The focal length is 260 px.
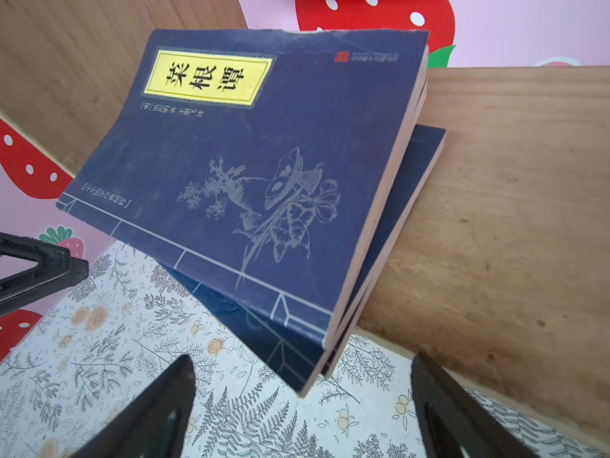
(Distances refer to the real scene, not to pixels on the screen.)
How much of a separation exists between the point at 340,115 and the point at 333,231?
52 mm

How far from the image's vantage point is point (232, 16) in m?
0.234

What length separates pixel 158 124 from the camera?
0.141m

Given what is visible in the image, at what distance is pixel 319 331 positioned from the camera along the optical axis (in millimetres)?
79

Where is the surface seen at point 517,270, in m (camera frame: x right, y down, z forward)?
(0.088, 0.016, 0.107)

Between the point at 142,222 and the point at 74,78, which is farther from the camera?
the point at 74,78

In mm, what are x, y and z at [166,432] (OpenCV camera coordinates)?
(-44, 60, 82)

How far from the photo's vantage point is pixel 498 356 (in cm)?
9.4

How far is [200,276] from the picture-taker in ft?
0.331

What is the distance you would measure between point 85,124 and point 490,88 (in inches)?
10.50

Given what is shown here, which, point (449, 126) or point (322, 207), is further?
point (449, 126)

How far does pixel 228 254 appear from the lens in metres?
0.101

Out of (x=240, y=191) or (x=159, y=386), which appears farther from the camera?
(x=240, y=191)

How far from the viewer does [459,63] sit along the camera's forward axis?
26.2cm

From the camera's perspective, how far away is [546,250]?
10.9 cm

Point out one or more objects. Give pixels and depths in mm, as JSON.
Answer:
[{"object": "navy books", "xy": [238, 179], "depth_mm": 116}]

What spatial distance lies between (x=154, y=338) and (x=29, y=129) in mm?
322

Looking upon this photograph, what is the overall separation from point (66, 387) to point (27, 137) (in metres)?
0.395
